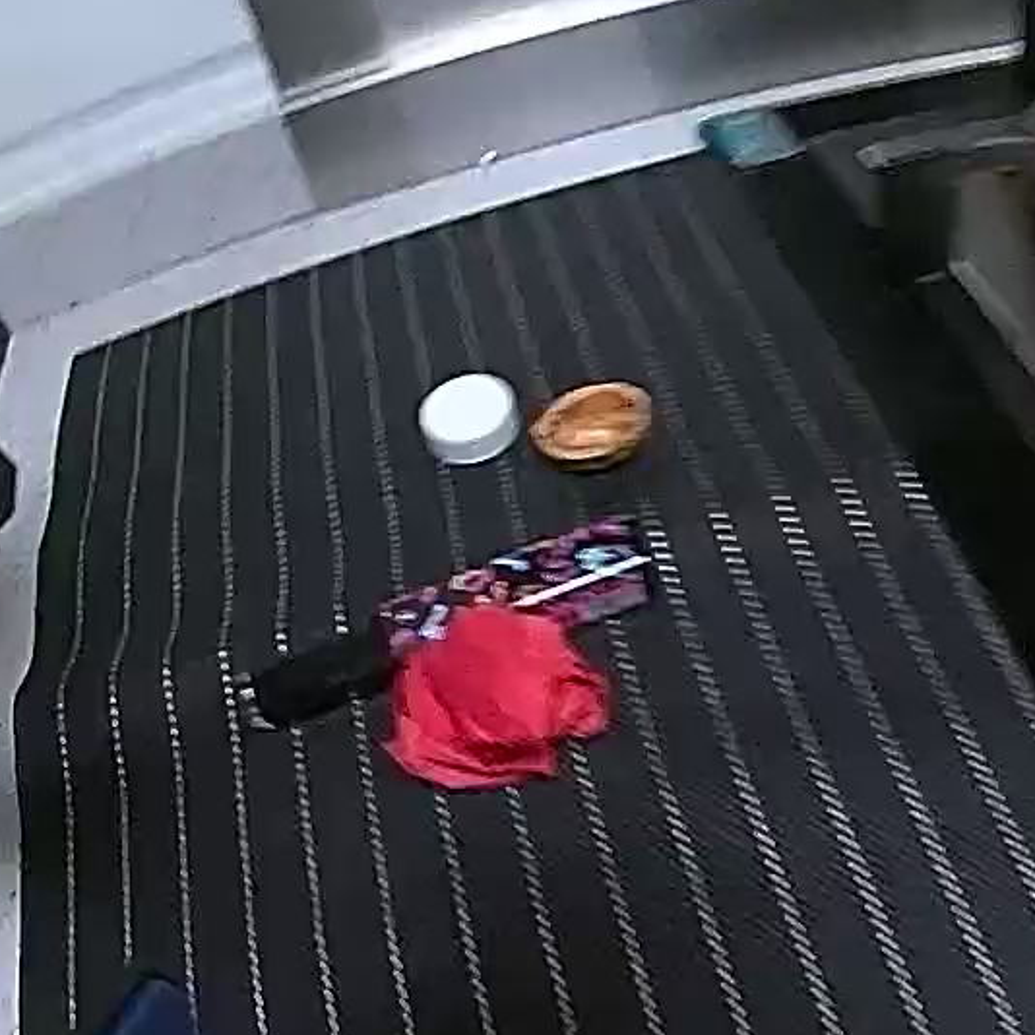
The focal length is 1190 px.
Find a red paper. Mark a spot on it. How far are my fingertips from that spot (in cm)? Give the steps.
Where the fingertips would meet: pixel (696, 969), depth ~ 12.9 cm
Red paper: pixel (483, 702), depth ~ 29.7 cm
Ahead = object depth - fingertip depth = 29.7 - 12.9 = 16.8 cm
Right of the fingertips ~ -5.2 cm
Down from the fingertips ~ -2.1 cm
Straight-line distance = sqrt(ahead**2 + right**2 + down**2) = sqrt(16.8**2 + (-5.2)**2 + (-2.1)**2) = 17.7 cm
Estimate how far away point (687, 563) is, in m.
0.364
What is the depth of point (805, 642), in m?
0.341
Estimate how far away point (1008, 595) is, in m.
0.338
